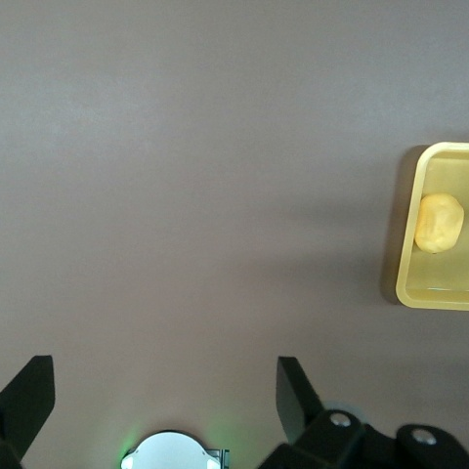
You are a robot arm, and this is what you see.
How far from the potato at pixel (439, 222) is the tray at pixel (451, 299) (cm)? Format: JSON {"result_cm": 14.8}
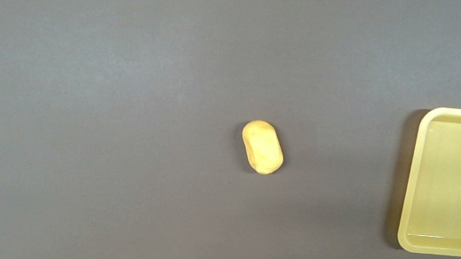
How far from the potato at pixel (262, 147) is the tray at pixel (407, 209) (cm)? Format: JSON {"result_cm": 28.7}
